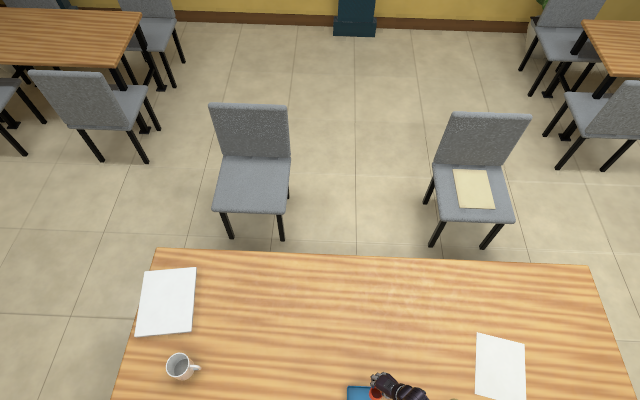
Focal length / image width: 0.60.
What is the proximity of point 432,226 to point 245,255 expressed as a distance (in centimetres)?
151.7

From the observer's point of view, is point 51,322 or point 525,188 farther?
point 525,188

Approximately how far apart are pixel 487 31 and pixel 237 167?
10.637 feet

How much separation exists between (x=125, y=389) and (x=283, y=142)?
1534 millimetres

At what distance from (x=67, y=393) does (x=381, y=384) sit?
1921 mm

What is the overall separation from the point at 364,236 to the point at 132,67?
2817 millimetres

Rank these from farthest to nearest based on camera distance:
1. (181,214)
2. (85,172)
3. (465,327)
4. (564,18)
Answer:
(564,18) → (85,172) → (181,214) → (465,327)

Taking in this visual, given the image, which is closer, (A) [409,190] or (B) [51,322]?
(B) [51,322]

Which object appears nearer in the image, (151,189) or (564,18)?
(151,189)

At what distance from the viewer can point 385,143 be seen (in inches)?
129.06

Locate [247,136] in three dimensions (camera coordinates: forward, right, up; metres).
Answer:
(2.424, -0.450, 0.394)

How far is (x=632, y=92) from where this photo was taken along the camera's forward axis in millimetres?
2424

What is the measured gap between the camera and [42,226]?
9.203 ft

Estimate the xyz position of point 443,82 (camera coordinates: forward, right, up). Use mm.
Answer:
(3712, 1174, 1117)

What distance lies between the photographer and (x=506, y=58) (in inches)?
154.46

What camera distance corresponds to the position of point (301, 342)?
65.53 inches

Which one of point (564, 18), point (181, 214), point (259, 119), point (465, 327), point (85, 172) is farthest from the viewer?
point (564, 18)

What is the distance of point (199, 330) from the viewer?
66.44 inches

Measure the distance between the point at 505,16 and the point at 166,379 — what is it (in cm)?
439.5

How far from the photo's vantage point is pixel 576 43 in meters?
3.178

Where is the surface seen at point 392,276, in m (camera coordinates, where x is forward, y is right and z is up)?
(1.834, 0.340, -0.359)

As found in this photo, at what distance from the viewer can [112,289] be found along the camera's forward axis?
255.1 centimetres

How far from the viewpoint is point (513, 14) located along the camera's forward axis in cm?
401.2
